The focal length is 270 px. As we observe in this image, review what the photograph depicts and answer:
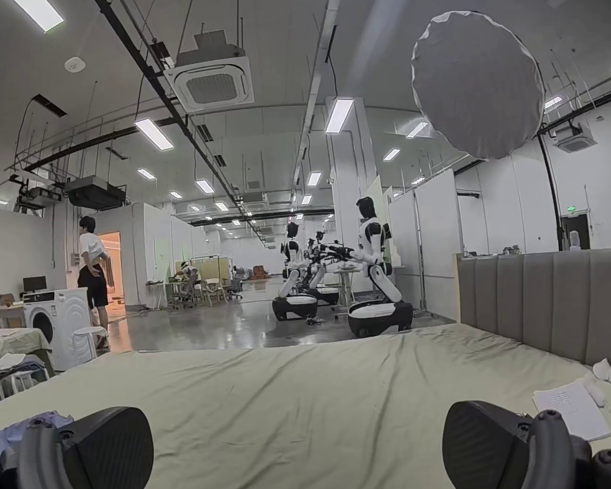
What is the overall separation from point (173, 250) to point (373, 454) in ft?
29.015

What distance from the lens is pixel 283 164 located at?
9.127 m

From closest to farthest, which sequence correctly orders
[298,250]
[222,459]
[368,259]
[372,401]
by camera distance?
[222,459]
[372,401]
[368,259]
[298,250]

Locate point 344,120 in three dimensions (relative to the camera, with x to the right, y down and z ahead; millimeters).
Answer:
(732, -2355, 4749)

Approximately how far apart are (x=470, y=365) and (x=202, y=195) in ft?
31.396

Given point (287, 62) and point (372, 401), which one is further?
point (287, 62)

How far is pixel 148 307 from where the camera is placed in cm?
665.1

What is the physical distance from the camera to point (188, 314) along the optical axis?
5.735 metres

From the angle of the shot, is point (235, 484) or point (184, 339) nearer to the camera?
point (235, 484)

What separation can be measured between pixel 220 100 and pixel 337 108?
6.393 feet

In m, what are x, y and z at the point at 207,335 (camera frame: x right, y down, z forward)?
(-1.437, 1.308, 3.610)

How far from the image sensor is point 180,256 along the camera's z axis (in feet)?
26.796

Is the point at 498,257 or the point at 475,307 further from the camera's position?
the point at 475,307

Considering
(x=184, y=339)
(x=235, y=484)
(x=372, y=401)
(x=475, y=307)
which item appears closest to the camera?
(x=235, y=484)

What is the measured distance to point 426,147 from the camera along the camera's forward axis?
8936 mm

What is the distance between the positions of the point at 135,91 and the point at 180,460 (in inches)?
266.95

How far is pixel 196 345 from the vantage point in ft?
10.063

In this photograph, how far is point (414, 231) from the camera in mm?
3787

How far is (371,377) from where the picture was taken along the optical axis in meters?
0.767

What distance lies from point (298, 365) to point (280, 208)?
8.581 meters

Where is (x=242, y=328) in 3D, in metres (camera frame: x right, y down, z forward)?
(-0.972, 1.290, 3.934)

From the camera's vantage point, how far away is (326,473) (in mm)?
351

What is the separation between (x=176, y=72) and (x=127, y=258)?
5.964m
